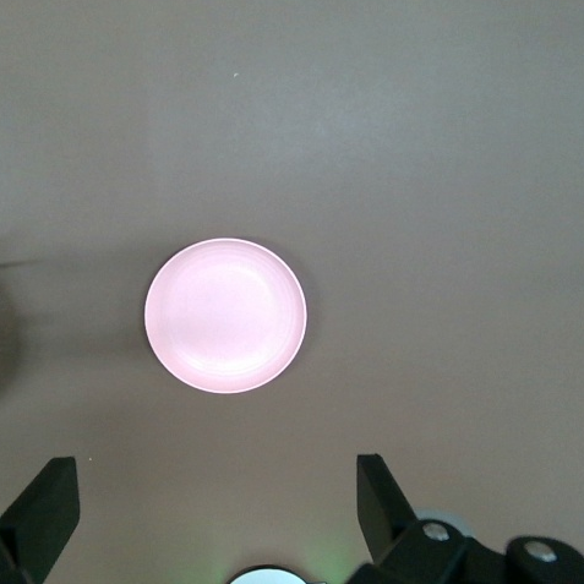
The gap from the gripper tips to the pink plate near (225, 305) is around 43.1 cm.
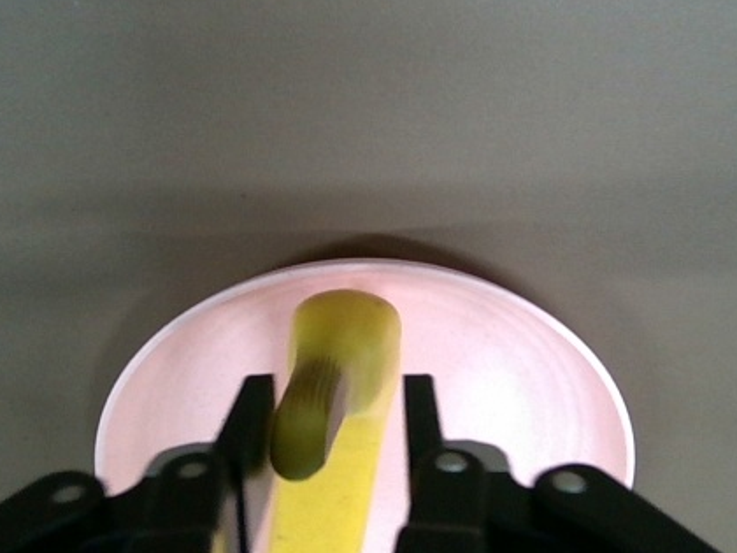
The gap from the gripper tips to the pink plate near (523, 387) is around 10.6 cm.
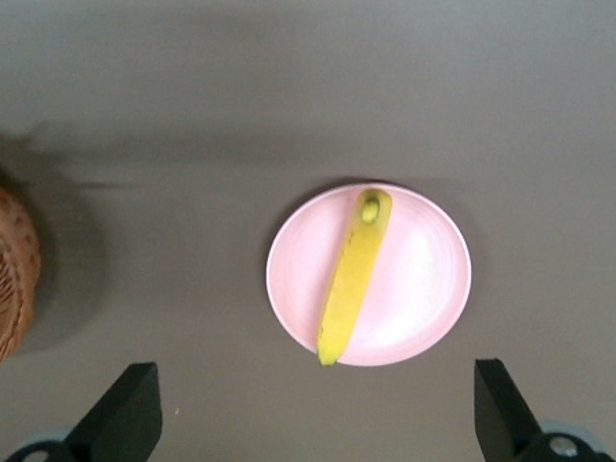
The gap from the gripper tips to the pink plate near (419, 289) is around 38.6 cm.
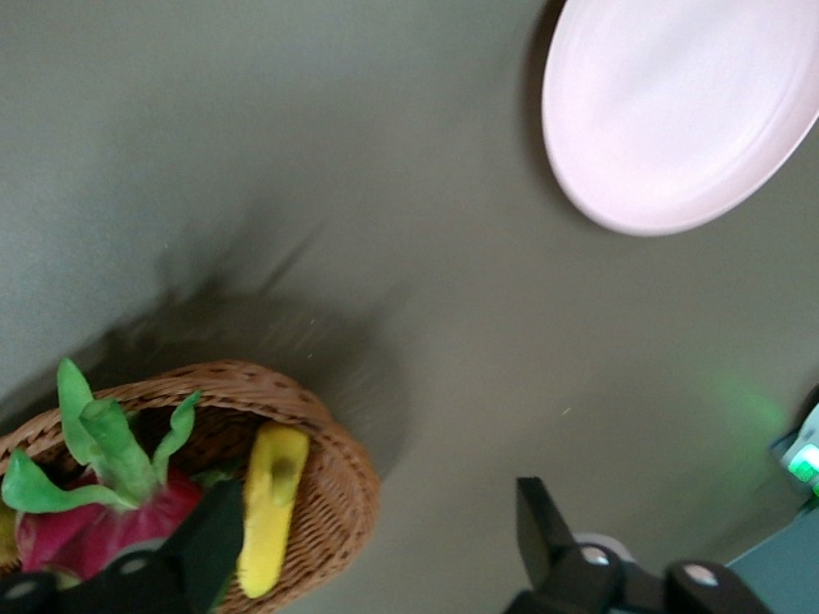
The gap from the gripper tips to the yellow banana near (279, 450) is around 16.0 cm.
